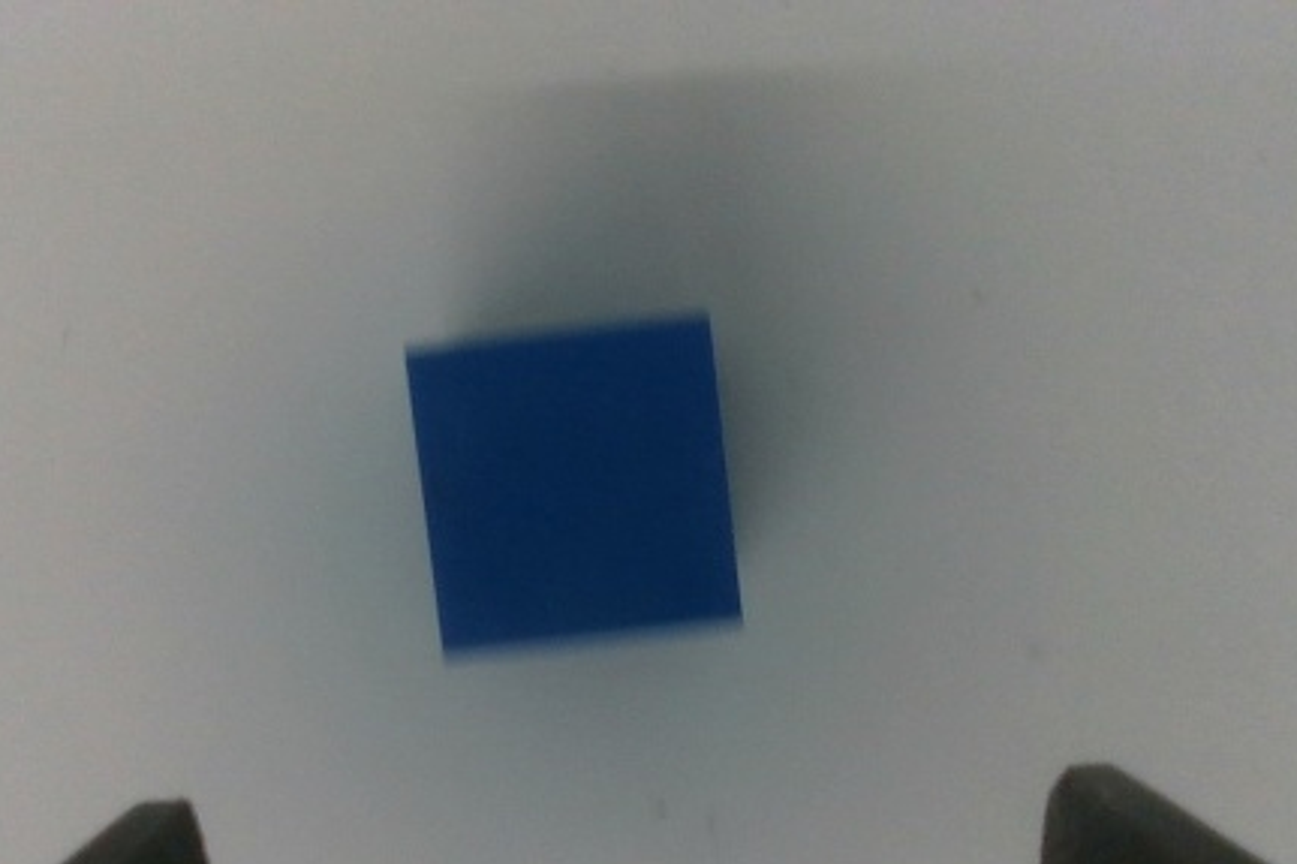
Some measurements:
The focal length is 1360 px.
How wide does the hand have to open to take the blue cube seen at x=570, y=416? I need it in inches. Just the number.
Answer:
1.9
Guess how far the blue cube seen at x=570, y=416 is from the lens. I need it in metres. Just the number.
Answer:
0.215
